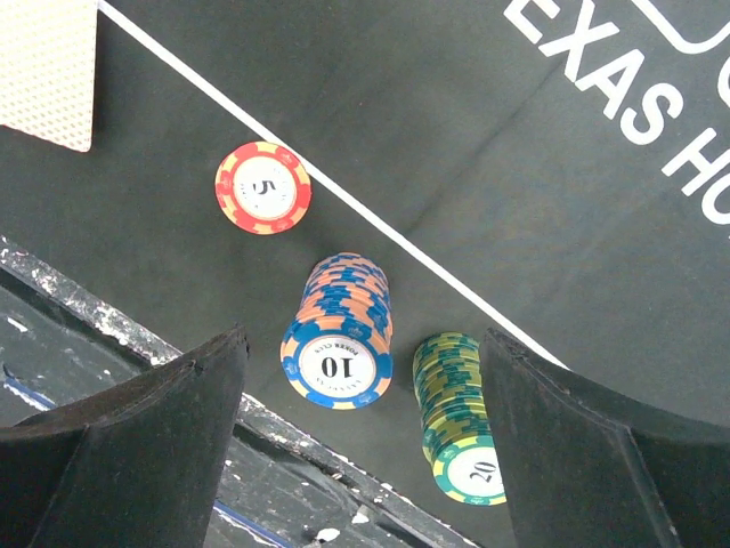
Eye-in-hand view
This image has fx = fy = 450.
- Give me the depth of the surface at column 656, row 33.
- approx. 6.4 inches
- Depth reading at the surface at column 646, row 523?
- approx. 2.5 inches
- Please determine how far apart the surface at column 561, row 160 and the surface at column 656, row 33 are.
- approx. 2.1 inches
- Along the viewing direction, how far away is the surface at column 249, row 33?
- approx. 6.9 inches
